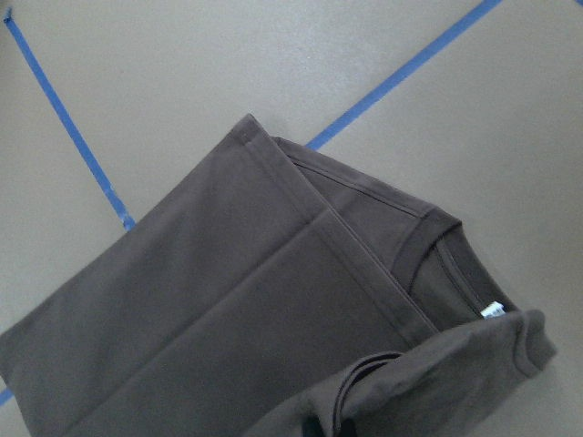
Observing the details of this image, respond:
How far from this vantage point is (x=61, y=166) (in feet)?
1.32

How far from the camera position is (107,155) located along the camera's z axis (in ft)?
1.29

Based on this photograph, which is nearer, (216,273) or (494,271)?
(494,271)

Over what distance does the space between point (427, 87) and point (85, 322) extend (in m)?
0.35

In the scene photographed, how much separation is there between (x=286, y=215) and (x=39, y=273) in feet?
0.78

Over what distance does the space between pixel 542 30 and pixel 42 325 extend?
1.573 ft

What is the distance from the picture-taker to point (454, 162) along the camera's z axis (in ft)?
1.04

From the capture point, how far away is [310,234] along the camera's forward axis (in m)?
0.33

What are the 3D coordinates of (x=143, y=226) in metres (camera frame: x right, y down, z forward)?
(-0.131, 0.008, 0.369)

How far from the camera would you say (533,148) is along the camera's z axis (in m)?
0.30

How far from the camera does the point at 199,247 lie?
352 mm

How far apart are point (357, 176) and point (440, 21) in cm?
14.4

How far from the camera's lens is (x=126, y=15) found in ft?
1.38

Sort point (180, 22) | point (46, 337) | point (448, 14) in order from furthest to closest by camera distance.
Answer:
point (180, 22) → point (46, 337) → point (448, 14)

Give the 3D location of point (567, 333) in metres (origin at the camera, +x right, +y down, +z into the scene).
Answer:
(0.182, 0.077, 0.278)

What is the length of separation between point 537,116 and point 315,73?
174 mm

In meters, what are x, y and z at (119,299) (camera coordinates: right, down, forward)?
(-0.148, 0.071, 0.360)

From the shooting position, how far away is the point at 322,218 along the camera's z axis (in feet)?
1.08

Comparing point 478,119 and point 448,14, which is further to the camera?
point 448,14

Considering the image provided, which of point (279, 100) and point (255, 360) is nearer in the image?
point (255, 360)

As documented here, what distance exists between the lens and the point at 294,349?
31.6 centimetres

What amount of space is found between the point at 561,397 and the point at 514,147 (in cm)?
17.2

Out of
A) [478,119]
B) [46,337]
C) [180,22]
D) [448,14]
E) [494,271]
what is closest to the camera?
[494,271]
